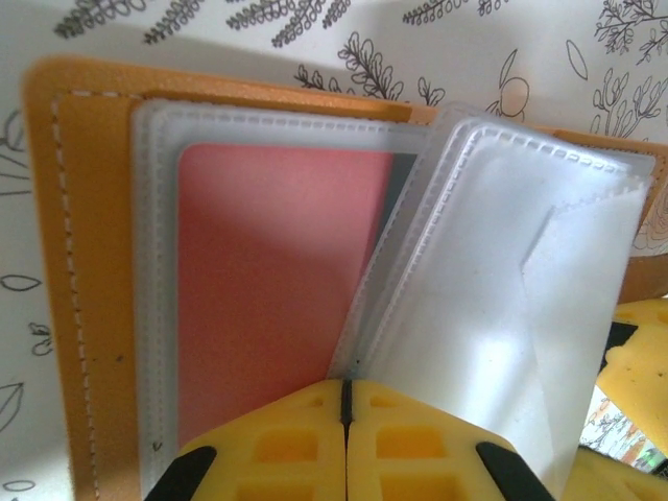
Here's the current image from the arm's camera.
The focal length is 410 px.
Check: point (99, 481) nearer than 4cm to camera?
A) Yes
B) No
B
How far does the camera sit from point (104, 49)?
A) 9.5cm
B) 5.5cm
B
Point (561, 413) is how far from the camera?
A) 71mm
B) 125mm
B
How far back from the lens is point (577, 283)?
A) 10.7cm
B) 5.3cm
A
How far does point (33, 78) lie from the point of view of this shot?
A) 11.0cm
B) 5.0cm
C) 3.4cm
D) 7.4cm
B
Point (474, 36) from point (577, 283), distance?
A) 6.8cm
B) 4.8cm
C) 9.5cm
A
